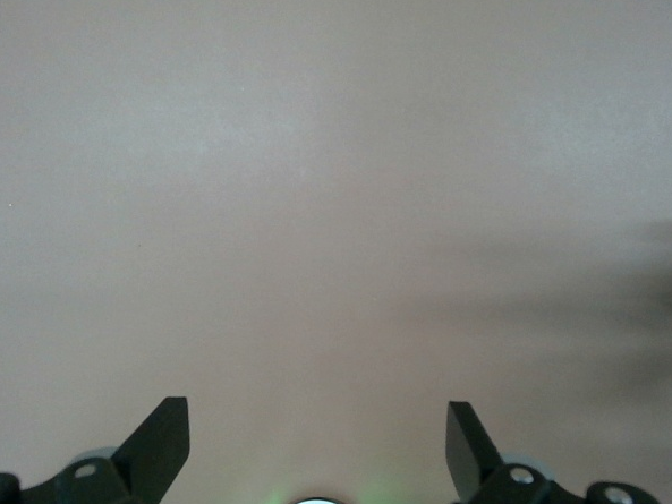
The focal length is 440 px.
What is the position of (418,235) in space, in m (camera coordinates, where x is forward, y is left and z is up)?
(0.626, -0.118, 0.024)

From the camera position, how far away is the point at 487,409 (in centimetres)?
66.5

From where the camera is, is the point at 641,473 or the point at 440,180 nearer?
the point at 440,180

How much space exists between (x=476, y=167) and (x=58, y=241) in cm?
61.6

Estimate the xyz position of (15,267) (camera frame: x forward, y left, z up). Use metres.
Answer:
(0.664, 0.481, -0.024)

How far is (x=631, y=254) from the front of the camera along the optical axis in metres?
0.61

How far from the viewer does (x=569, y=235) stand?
24.20 inches

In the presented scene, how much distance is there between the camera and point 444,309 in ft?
2.11

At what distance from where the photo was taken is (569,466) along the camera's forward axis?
26.52 inches

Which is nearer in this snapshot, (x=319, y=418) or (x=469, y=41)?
(x=469, y=41)

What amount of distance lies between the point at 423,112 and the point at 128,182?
42.7cm

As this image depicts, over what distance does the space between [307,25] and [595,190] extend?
45.4 cm

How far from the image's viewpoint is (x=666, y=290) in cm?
62.0

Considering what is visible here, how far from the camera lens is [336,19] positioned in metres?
0.58

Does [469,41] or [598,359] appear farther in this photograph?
[598,359]

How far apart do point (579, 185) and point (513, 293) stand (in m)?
0.18

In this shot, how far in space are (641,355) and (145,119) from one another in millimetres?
798

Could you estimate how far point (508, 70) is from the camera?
58.3 cm

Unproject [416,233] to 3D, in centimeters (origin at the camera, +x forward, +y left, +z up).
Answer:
(62.6, -11.5, 2.6)

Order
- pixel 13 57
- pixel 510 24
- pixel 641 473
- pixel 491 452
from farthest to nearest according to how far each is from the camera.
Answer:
pixel 641 473 → pixel 13 57 → pixel 510 24 → pixel 491 452

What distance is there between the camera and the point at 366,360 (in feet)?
2.17

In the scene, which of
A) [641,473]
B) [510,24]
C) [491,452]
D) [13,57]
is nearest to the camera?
[491,452]

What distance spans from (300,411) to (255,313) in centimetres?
17.2
